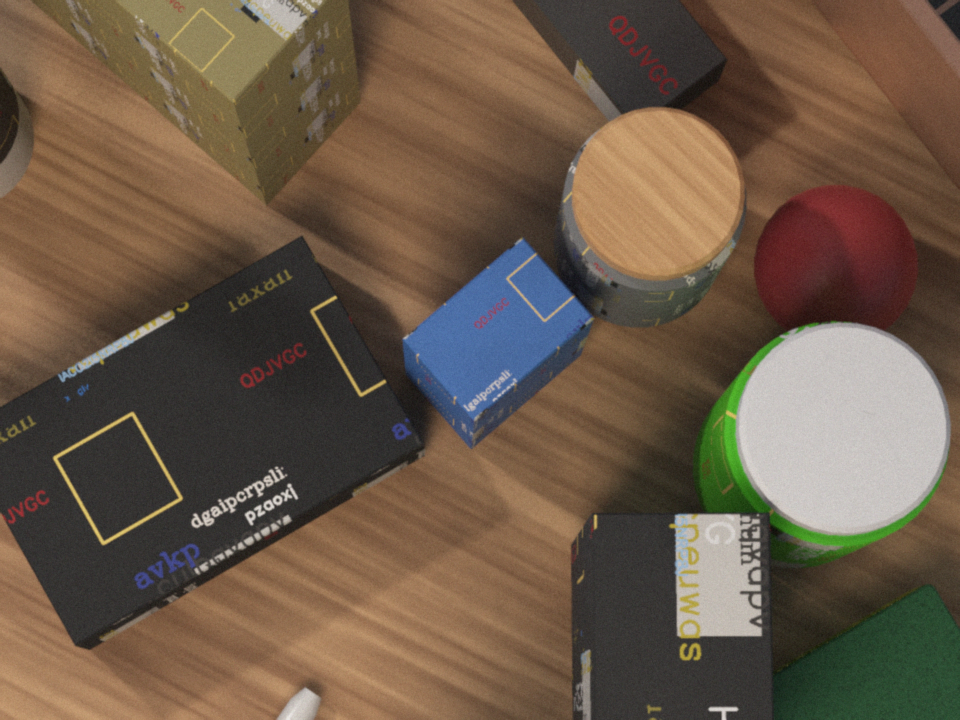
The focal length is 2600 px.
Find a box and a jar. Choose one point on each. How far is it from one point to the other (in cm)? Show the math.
Box: at (196, 444), depth ≈ 104.1 cm
Jar: at (649, 216), depth ≈ 98.6 cm
Offset across the image ≈ 19.8 cm
Depth offset = 104.1 - 98.6 = 5.5 cm
Total distance = √(offset across the image² + depth offset²) = √(19.8² + 5.5²) = 20.5 cm
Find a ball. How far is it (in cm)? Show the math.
Pixel: (835, 260)
Edges: (754, 259), (916, 257)
Span in pixels = √((916 - 754)² + (259 - 257)²) = 162 px
Physical span ≈ 6.5 cm
Distance from the camera = focal length · physical span / span in pixels = 2600 · 6.5 / 162 = 104.3 cm
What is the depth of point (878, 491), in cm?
93.9
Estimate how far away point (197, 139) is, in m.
1.086
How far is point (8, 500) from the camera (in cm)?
103.7
